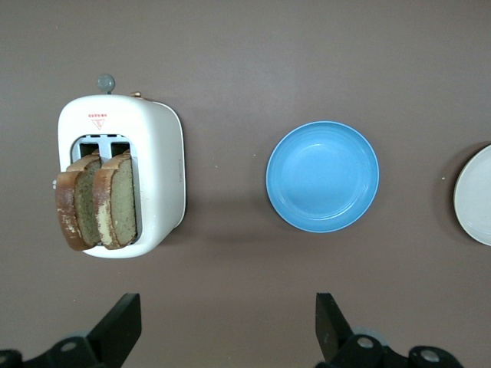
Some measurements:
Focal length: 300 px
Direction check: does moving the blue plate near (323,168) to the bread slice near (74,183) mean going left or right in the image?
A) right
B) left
B
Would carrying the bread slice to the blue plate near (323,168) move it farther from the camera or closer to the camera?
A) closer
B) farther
B
